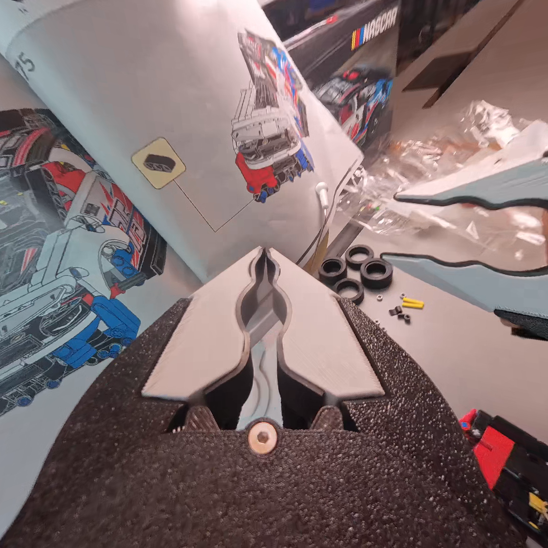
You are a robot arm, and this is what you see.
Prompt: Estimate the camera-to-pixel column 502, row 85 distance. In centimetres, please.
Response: 56.8 cm

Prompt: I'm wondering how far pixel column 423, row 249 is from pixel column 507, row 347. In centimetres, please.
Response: 16.1 cm

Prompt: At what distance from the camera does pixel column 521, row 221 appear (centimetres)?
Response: 32.6 cm

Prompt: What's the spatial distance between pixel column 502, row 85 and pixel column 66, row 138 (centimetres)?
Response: 82.9 cm

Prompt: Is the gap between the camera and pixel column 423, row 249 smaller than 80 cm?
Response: yes

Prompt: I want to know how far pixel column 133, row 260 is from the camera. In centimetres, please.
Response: 13.3 cm

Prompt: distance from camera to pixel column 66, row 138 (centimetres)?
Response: 12.1 cm

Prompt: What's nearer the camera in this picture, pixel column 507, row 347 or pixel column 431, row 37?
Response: pixel column 507, row 347

